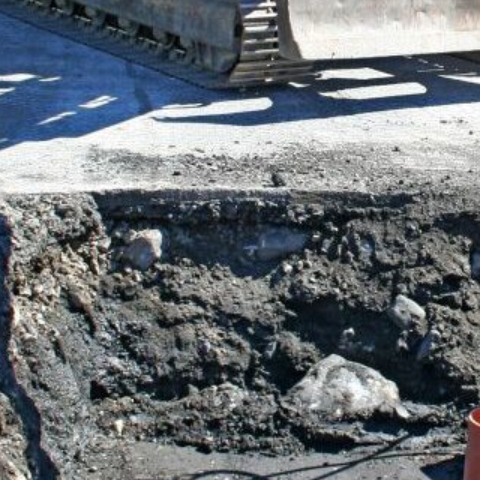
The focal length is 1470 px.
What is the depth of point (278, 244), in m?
6.63
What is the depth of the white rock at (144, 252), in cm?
645.7
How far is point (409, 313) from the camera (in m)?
6.50
